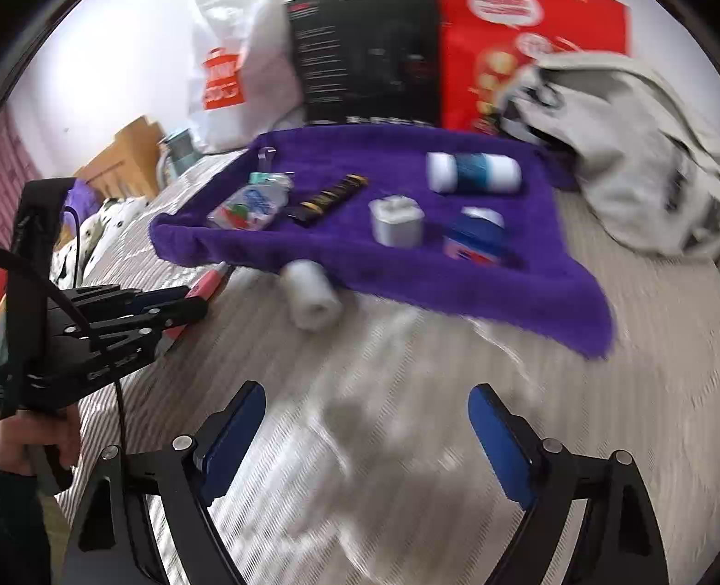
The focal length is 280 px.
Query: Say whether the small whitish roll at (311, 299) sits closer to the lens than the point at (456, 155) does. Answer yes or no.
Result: Yes
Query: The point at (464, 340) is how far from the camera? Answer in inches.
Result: Approximately 6.0 inches.
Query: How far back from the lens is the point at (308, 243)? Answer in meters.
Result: Depth: 0.167 meters.
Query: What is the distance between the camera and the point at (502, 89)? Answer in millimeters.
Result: It's about 230 millimeters away.
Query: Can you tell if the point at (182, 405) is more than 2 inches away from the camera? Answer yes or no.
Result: Yes
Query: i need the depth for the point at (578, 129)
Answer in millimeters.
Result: Somewhere near 159 millimeters.
